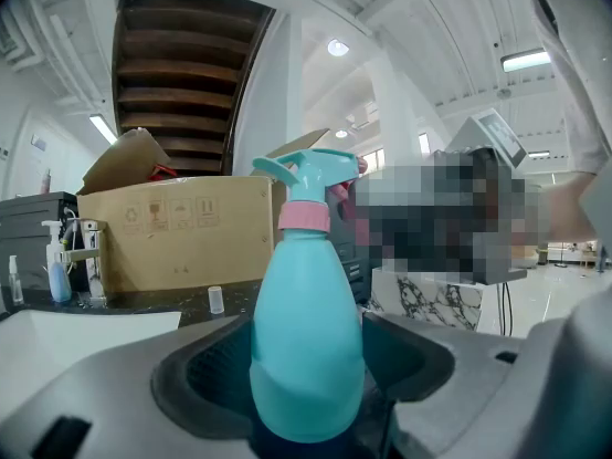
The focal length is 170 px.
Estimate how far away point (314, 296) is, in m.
0.071
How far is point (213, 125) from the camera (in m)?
1.447
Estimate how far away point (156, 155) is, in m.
0.458
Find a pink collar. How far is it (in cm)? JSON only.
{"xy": [304, 215], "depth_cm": 8.1}
